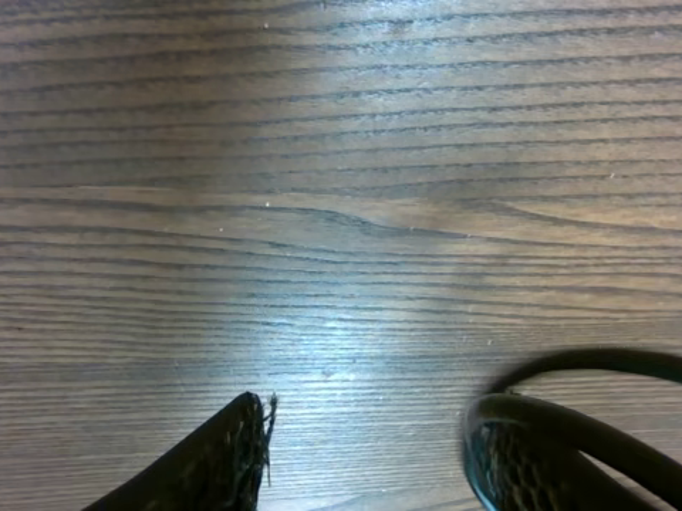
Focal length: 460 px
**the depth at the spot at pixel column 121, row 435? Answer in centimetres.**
20.9

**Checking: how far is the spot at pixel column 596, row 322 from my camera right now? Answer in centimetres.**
20.6

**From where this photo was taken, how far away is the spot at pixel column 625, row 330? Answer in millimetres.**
210

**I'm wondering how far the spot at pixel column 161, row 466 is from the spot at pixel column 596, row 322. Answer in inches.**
7.9

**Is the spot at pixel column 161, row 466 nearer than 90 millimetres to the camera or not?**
yes

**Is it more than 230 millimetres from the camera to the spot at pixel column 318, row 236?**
no

